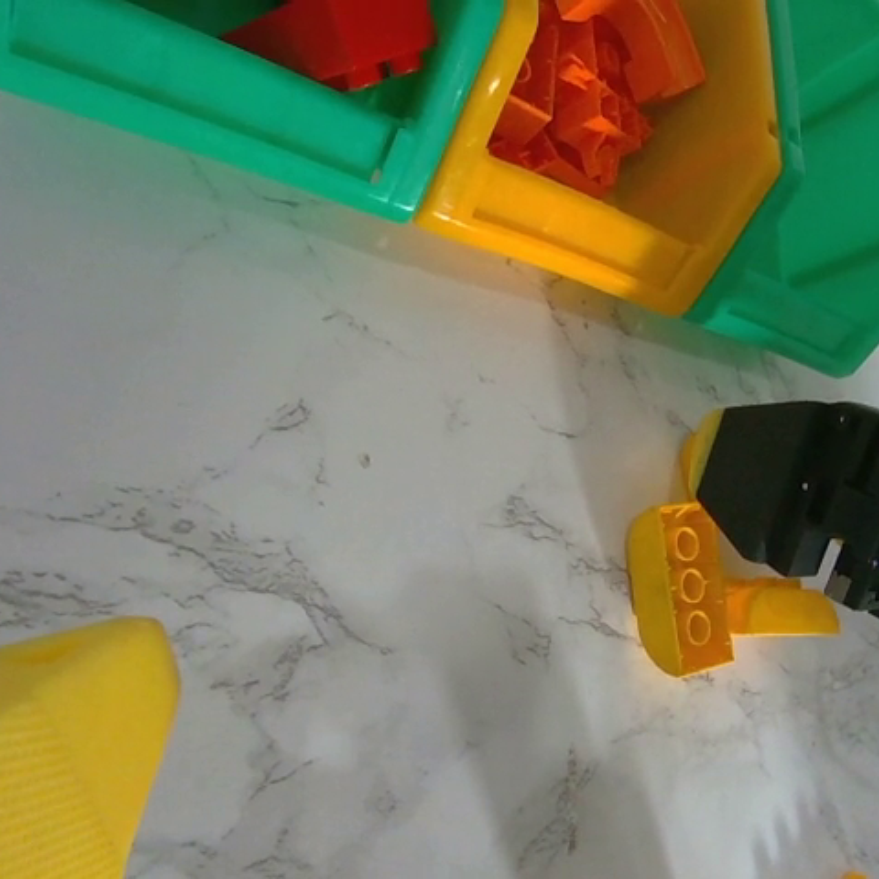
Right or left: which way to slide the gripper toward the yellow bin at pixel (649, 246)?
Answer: right
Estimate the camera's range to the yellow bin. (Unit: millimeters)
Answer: 264 mm
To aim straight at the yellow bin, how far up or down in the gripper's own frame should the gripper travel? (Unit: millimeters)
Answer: up: 4 mm
